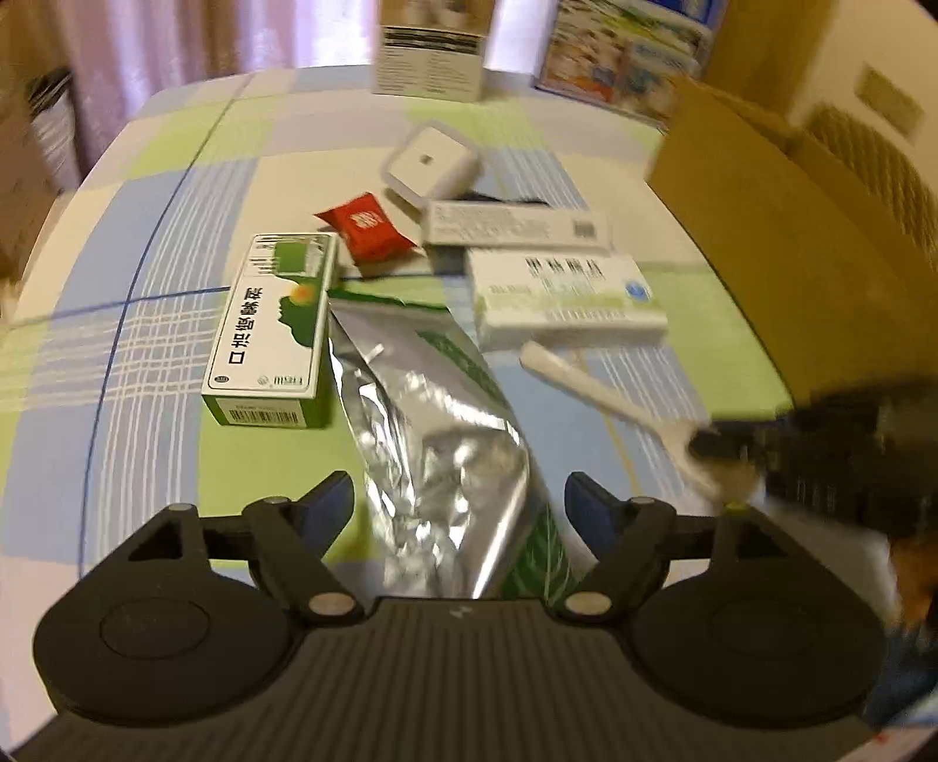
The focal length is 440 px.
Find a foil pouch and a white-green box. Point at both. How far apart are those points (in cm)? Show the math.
Foil pouch: at (454, 498), depth ≈ 12.8 cm
White-green box: at (265, 377), depth ≈ 18.2 cm
Difference across the image ≈ 9.3 cm
Depth difference = 18.2 - 12.8 = 5.4 cm
Total distance = √(difference across the image² + depth difference²) = √(9.3² + 5.4²) = 10.8 cm
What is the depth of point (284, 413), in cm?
18.9
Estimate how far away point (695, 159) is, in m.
0.321
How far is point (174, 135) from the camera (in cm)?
34.3
